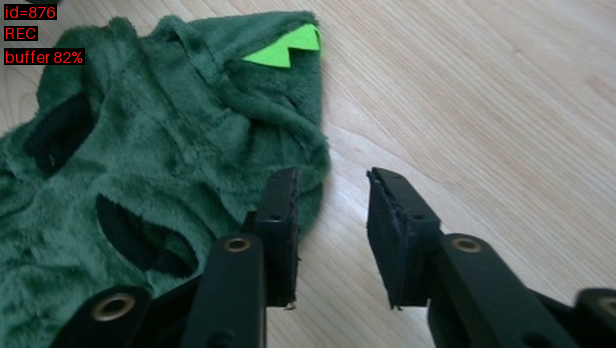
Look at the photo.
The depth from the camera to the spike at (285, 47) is 0.166 metres.
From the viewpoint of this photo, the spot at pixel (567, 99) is 0.154 metres away.
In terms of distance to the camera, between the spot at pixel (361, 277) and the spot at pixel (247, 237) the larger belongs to the spot at pixel (361, 277).
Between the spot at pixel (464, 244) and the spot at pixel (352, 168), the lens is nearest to the spot at pixel (464, 244).
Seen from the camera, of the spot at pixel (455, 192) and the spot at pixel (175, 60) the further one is the spot at pixel (175, 60).
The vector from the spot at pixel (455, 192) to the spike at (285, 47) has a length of 0.112 metres.
